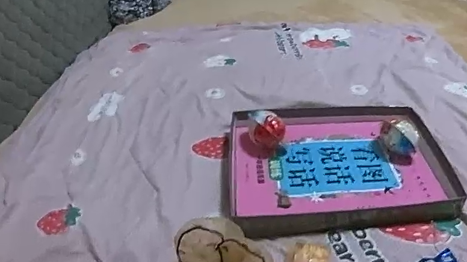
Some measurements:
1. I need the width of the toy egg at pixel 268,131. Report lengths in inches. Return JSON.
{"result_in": 2.1}
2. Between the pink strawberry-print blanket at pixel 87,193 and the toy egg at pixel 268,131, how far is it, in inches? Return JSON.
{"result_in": 10.7}
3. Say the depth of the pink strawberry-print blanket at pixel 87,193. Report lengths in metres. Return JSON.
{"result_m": 0.470}
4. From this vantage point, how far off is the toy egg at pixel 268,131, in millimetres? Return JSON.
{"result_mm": 527}
